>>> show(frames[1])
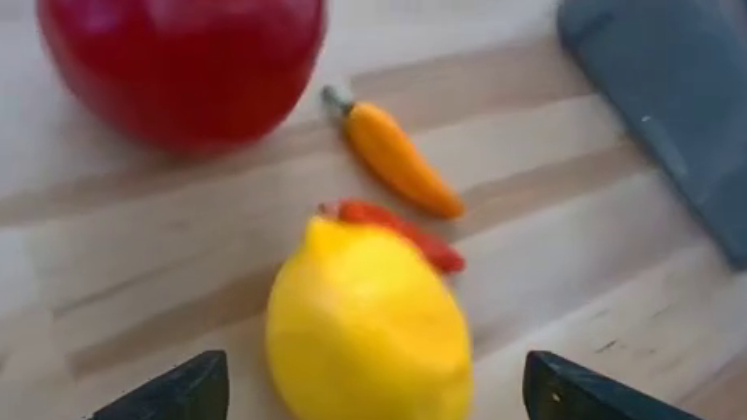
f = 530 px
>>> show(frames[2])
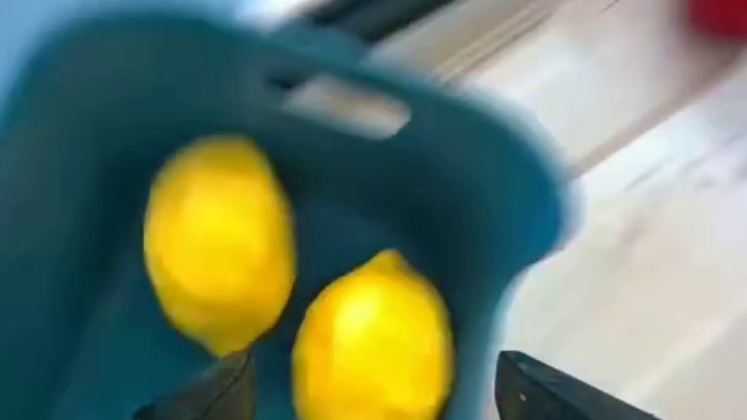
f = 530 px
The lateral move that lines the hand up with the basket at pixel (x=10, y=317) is 10 cm to the left.
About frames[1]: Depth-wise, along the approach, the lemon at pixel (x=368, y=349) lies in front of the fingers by 1 cm.
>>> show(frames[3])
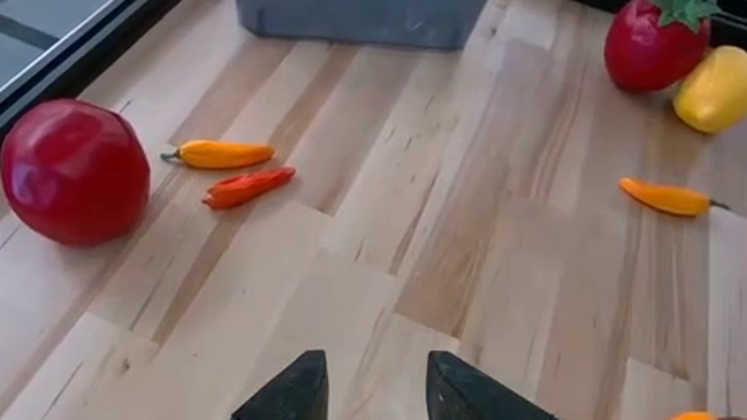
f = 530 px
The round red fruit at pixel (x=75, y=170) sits 20 cm from the gripper's fingertips.
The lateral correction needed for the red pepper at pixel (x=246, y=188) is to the left.
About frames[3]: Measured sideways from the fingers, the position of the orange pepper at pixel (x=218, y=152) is 8 cm to the left.
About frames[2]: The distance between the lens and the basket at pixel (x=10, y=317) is 15 cm.
